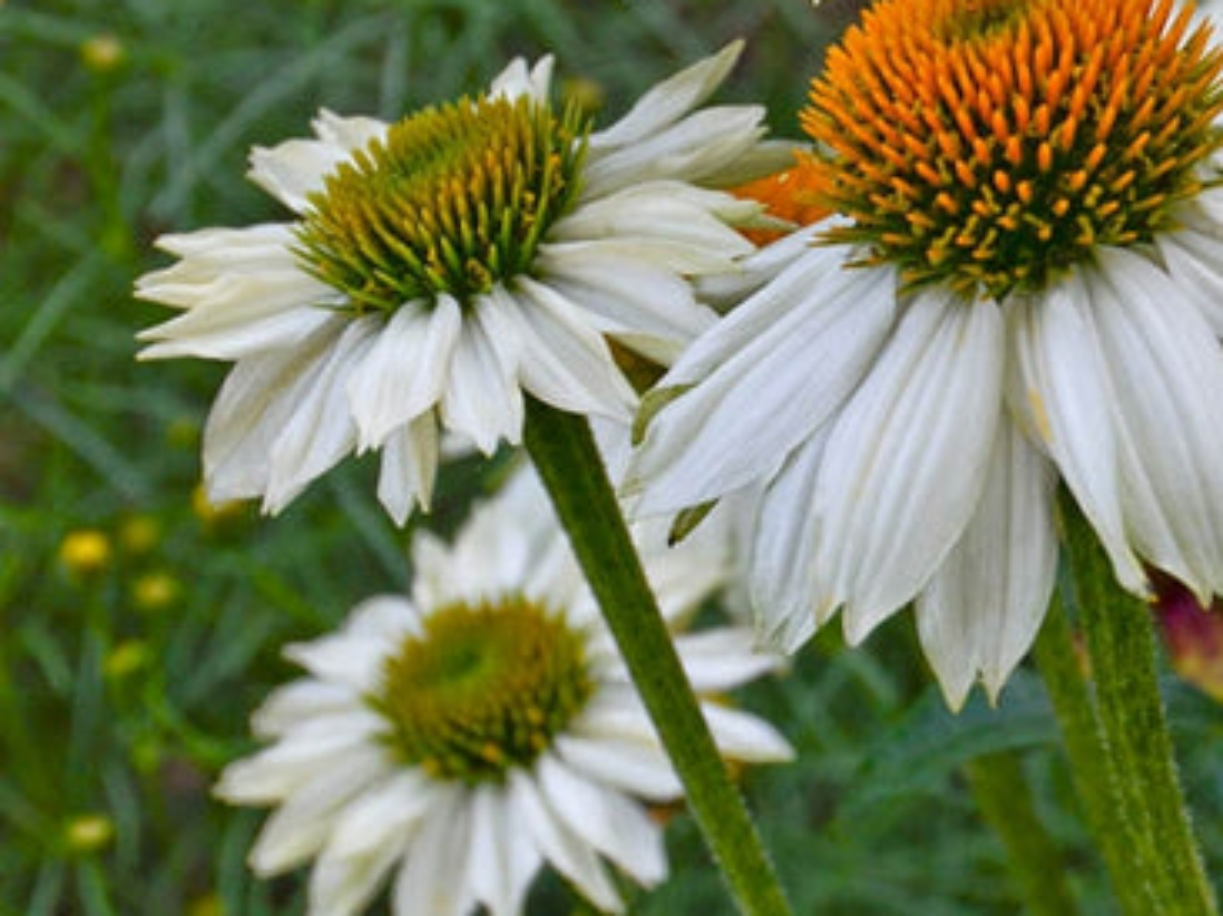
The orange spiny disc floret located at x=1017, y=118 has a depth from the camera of 0.330 m.
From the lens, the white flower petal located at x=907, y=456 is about 0.311 m away.
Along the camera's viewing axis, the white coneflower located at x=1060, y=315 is 0.320 m out.
